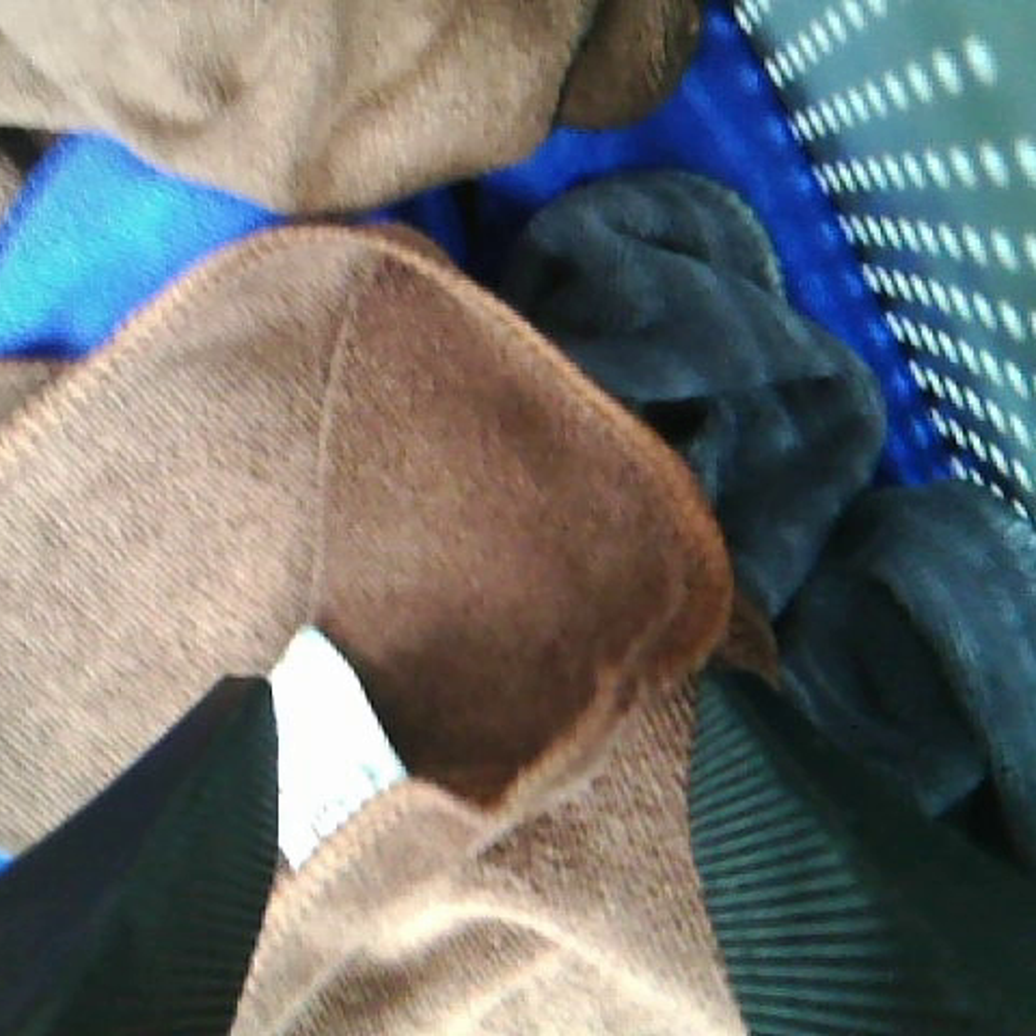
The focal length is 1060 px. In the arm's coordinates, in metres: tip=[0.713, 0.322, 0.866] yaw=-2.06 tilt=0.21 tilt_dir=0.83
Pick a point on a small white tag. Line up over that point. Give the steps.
Small white tag: pixel (337, 760)
Spot straight below the gripper: (522, 622)
Error right in the picture ≈ -0.025 m
Error up in the picture ≈ -0.020 m
Picture right, in the arm's axes = (cos(yaw), sin(yaw)) = (cos(-2.06), sin(-2.06)) = (-0.470, -0.883)
Picture up, in the arm's axes = (-sin(yaw), cos(yaw)) = (0.883, -0.470)
Move = error right × picture right + error up × picture up = -0.025 × (-0.470, -0.883) + (-0.020) × (0.883, -0.470) = (-0.006, 0.031) m
Target = tip + move = (0.713, 0.322) + (-0.006, 0.031) = (0.707, 0.353) m
Length of the move = √((-0.006)² + 0.031²) = 0.032 m
Lined up to begin with (within 0.02 m)? 0.032 ≥ 0.02, so no
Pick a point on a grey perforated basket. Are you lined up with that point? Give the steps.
Grey perforated basket: pixel (989, 139)
Spot straight below the gripper: (522, 622)
Error right in the picture ≈ 0.046 m
Error up in the picture ≈ 0.067 m
Picture right, in the arm's axes = (cos(yaw), sin(yaw)) = (cos(-2.06), sin(-2.06)) = (-0.470, -0.883)
Picture up, in the arm's axes = (-sin(yaw), cos(yaw)) = (0.883, -0.470)
Move = error right × picture right + error up × picture up = 0.046 × (-0.470, -0.883) + 0.067 × (0.883, -0.470) = (0.038, -0.072) m
Target = tip + move = (0.713, 0.322) + (0.038, -0.072) = (0.751, 0.250) m
Length of the move = √(0.038² + (-0.072)²) = 0.081 m
Lined up (within 0.02 m)? 0.081 ≥ 0.02, so no
